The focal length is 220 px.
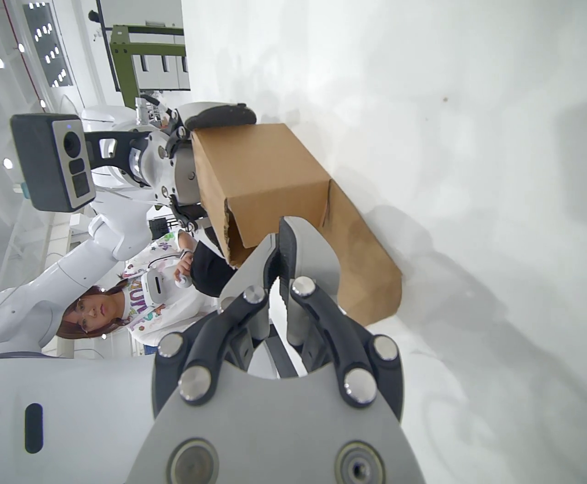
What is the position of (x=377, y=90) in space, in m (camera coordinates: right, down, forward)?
(0.048, -0.073, 0.112)

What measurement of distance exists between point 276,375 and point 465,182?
59.2 cm

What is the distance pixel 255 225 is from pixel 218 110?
0.087 meters

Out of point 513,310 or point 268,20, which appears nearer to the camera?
point 513,310

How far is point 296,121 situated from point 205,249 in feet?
1.986

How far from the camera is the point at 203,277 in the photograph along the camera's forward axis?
0.670 meters

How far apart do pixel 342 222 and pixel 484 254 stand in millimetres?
86

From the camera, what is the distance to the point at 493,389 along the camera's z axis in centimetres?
9.3

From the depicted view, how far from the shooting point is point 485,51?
0.227 feet

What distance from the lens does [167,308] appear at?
891mm

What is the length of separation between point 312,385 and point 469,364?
0.327ft

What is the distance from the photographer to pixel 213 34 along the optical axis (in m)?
0.286

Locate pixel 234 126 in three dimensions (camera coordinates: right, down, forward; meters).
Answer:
(-0.045, -0.086, 0.180)

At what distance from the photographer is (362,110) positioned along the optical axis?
0.124 m

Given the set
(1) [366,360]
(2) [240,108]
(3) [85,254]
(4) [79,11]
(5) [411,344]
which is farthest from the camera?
(4) [79,11]

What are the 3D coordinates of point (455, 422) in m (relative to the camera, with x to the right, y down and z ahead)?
(0.101, 0.116, 0.116)

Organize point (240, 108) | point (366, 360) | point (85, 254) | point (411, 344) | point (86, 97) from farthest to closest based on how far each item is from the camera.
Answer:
1. point (86, 97)
2. point (85, 254)
3. point (240, 108)
4. point (411, 344)
5. point (366, 360)

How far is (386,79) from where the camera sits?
4.17 inches

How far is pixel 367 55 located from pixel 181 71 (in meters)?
1.649

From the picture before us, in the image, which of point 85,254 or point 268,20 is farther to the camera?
point 85,254

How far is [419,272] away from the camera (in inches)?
4.64

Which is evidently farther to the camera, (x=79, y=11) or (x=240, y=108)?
(x=79, y=11)

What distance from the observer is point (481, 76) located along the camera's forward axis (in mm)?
73
